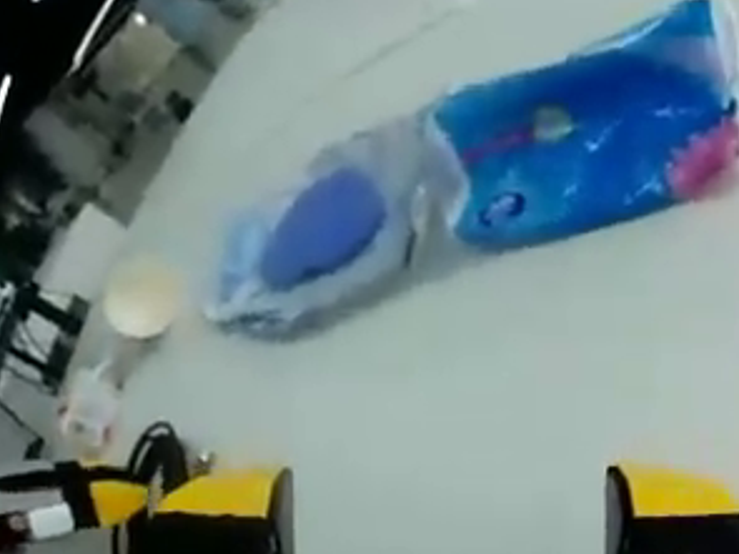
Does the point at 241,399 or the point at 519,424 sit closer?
the point at 519,424

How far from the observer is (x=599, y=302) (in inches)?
6.74

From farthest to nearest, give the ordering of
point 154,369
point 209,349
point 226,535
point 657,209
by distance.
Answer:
point 154,369 → point 209,349 → point 657,209 → point 226,535

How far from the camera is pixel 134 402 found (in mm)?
457

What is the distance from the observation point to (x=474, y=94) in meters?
0.215

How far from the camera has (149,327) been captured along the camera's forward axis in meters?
0.455

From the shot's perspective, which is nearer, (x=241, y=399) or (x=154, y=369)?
(x=241, y=399)

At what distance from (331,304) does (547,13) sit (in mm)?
217

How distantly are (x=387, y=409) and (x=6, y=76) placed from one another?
6.144 metres

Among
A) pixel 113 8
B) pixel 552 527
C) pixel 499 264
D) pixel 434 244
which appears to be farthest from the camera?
pixel 113 8

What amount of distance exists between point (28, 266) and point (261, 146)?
5428 mm

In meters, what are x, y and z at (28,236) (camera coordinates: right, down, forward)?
(-3.638, -0.331, 4.759)

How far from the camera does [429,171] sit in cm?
23.4

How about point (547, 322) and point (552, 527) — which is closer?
point (552, 527)

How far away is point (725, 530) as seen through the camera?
68 millimetres

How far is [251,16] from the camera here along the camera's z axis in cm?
288.8

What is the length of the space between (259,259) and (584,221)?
0.782 ft

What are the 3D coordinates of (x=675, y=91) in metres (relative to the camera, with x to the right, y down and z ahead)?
(0.115, -0.070, 0.168)

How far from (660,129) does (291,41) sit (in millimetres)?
673

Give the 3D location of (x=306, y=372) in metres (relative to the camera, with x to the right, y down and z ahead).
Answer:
(-0.034, 0.050, 0.276)

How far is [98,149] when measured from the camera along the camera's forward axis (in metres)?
5.187

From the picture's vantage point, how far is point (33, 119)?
4751 millimetres

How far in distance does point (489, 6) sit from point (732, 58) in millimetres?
239
